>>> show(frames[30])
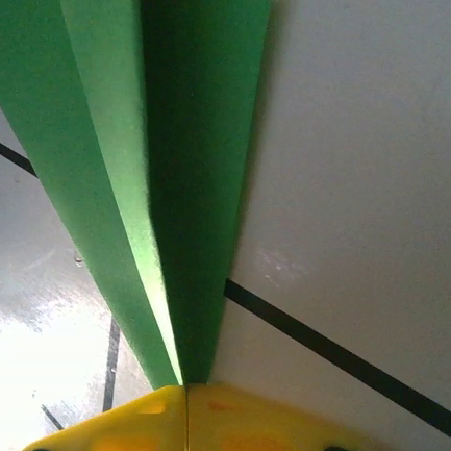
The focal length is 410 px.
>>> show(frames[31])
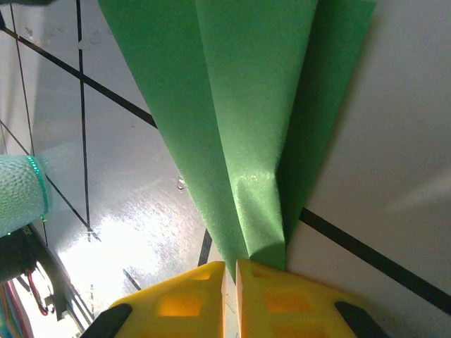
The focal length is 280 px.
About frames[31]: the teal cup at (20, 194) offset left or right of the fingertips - left 16.2 centimeters
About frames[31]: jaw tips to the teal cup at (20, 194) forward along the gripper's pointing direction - 11.6 centimeters
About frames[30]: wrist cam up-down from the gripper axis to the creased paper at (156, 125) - up 6.0 centimeters
